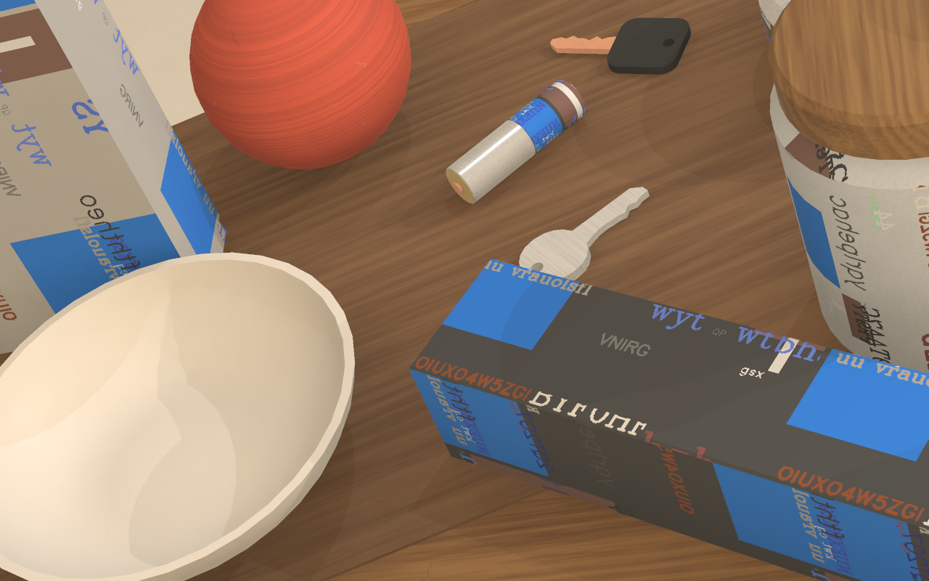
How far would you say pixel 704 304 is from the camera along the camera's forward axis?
59.7 centimetres

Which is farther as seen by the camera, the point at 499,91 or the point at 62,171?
the point at 499,91

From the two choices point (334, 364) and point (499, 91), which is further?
point (499, 91)

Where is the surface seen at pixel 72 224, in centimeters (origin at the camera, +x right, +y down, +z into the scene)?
(-12.2, -2.0, 63.2)

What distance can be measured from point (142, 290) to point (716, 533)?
0.21 metres

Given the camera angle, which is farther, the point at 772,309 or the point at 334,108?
the point at 334,108

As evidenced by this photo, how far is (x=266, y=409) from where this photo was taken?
0.62 m

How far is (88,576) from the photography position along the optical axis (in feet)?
1.90

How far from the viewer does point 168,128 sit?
65.0 cm

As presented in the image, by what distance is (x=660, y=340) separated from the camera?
1.758 ft

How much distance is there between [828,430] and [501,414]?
0.09 metres

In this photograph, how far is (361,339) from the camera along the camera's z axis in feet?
2.07

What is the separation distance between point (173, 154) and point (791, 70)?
0.744 feet

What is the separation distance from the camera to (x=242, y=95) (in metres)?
0.65

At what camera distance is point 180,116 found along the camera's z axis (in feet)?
7.64

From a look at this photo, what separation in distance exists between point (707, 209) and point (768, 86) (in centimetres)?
5.6

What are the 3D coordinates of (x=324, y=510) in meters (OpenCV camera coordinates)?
(-0.041, 0.064, 0.586)
